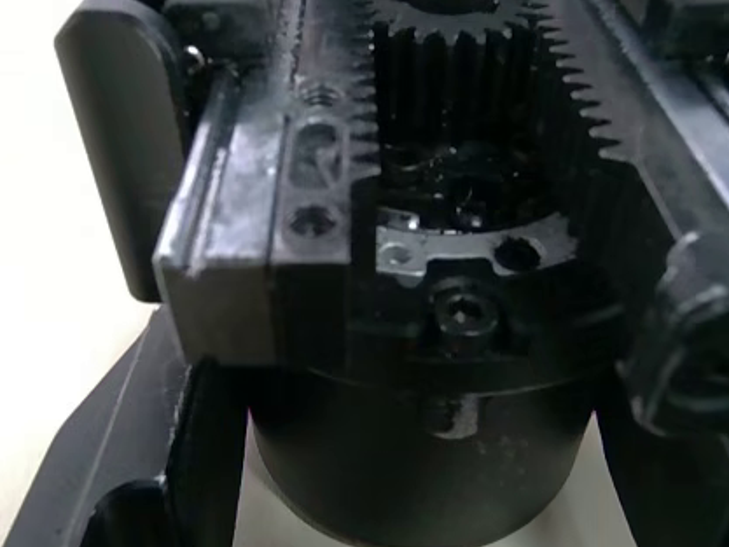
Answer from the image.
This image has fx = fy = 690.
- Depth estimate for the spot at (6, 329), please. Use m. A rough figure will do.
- roughly 0.11 m
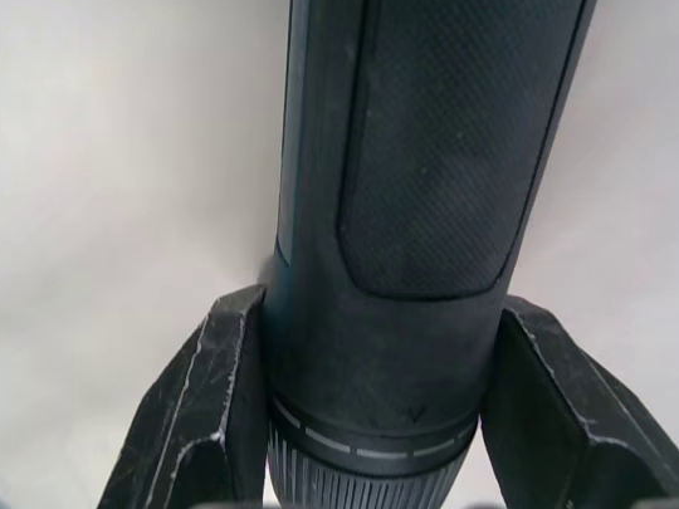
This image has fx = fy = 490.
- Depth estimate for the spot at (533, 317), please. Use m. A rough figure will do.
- roughly 0.08 m
